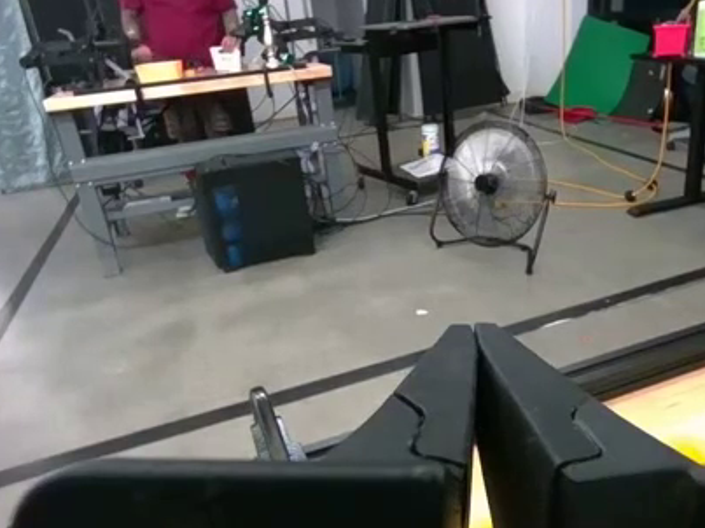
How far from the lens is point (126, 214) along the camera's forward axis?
285.2 centimetres

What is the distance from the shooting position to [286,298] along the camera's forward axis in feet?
7.624

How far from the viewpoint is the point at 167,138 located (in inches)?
114.53

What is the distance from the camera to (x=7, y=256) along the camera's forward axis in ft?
10.370

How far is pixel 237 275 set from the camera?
2.578 m

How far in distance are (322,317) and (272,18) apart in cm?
154.4

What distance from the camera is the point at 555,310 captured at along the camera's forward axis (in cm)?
194.3

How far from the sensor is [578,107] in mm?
4475

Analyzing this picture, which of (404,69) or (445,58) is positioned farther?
(404,69)

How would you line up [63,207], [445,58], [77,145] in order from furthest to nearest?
[63,207] → [445,58] → [77,145]

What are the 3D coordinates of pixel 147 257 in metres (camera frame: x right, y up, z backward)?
(-0.992, 0.032, -2.899)

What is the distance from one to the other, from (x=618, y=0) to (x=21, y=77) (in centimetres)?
425.4

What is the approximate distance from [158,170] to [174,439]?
1.291 m

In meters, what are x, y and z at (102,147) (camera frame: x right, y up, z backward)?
(-1.241, 0.585, -2.966)

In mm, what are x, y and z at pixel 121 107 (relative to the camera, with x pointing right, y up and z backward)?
(-1027, 706, -2648)

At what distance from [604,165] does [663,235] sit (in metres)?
1.100

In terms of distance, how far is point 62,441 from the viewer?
172.0 centimetres

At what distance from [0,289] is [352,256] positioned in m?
1.616

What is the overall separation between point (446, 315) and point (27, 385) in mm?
1439

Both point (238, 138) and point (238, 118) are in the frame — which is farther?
point (238, 118)

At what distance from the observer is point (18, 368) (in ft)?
6.964

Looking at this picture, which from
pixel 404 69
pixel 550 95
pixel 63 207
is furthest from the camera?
pixel 550 95
